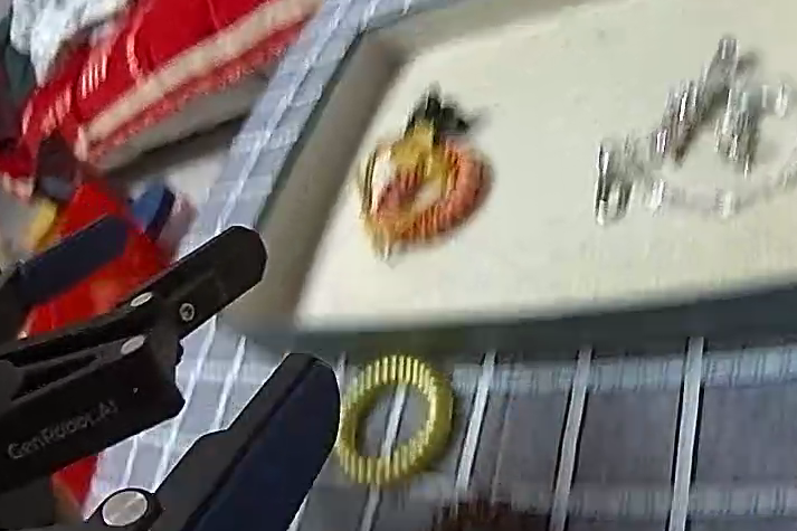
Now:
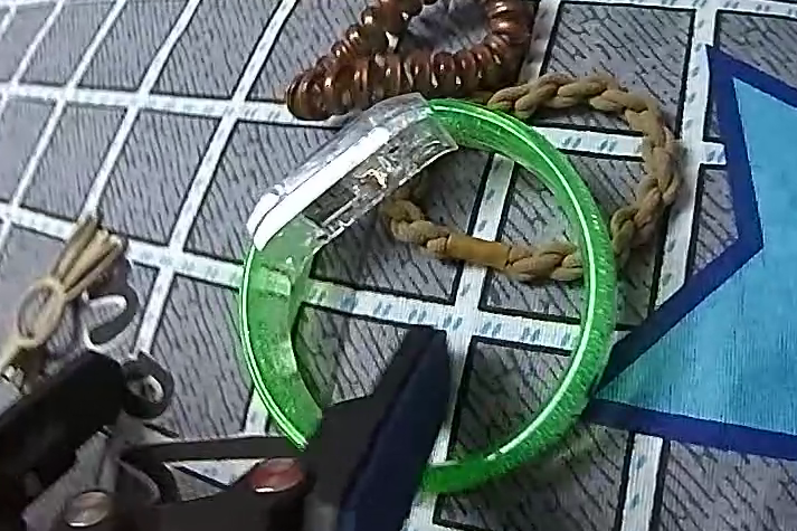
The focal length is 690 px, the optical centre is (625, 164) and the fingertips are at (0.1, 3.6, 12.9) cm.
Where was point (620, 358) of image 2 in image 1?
out of view
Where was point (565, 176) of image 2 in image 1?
out of view
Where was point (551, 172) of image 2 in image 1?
out of view
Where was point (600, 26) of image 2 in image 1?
out of view
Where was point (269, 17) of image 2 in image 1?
[363, 510]
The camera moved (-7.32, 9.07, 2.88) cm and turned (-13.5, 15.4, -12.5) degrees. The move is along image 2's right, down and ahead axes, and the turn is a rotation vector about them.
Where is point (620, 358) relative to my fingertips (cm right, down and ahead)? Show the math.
In image 1: out of view, so can't triangulate
Estimated depth ≈ 12.7 cm
Right of the camera = (x − centre x) × depth / focal length = (620 − 625) × 12.7 / 690 = -0.1 cm
Down from the camera = (y − centre y) × depth / focal length = (358 − 164) × 12.7 / 690 = 3.6 cm
From the fingertips = (right, down, depth) − fingertips = (-0.1, 3.6, 12.7) − (0.1, 3.6, 12.9) = (-0.2, 0.0, -0.2) cm
Is that point where the fingertips would close? yes
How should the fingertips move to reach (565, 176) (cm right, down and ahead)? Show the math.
In image 1: out of view, so can't triangulate
Estimated depth ≈ 12.4 cm
Right of the camera = (x − centre x) × depth / focal length = (565 − 625) × 12.4 / 690 = -1.1 cm
Down from the camera = (y − centre y) × depth / focal length = (176 − 164) × 12.4 / 690 = 0.2 cm
From the fingertips = (right, down, depth) − fingertips = (-1.1, 0.2, 12.4) − (0.1, 3.6, 12.9) = (-1.2, -3.4, -0.5) cm
Is that point where the fingertips would close? no
